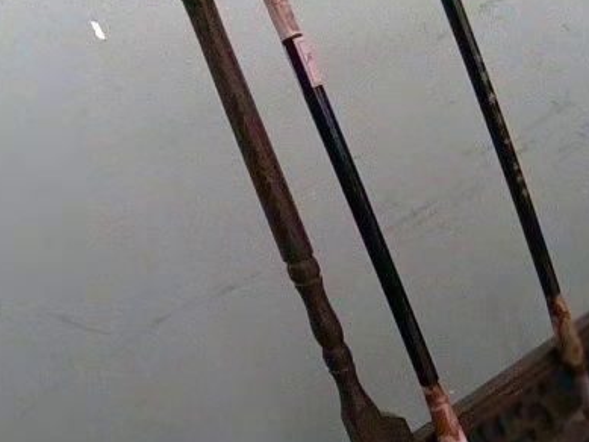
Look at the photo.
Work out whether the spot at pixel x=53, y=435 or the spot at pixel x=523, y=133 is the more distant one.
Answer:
the spot at pixel x=523, y=133
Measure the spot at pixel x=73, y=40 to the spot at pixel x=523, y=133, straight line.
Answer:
0.321 meters
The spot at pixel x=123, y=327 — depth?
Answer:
0.367 meters
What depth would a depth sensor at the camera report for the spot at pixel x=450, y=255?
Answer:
0.446 meters
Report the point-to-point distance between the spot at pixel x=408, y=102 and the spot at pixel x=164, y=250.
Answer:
0.195 meters
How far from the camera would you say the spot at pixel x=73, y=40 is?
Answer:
0.342 meters
